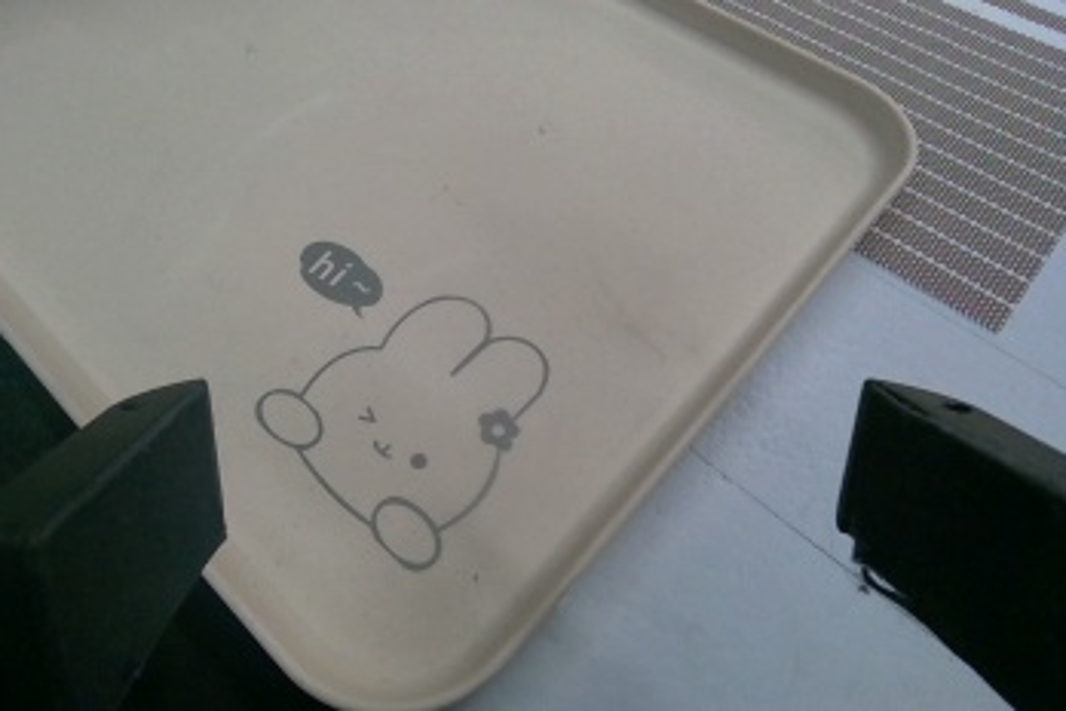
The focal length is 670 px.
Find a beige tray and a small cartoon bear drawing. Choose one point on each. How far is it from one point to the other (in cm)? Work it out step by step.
Beige tray: pixel (467, 222), depth ≈ 22.3 cm
Small cartoon bear drawing: pixel (399, 427), depth ≈ 18.7 cm
Offset across the image ≈ 6.8 cm
Depth offset = 22.3 - 18.7 = 3.6 cm
Distance = sqrt(offset across the image^2 + depth offset^2) = sqrt(6.8^2 + 3.6^2) = 7.7 cm
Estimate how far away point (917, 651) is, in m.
0.161
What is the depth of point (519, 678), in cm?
15.8
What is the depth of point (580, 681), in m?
0.158
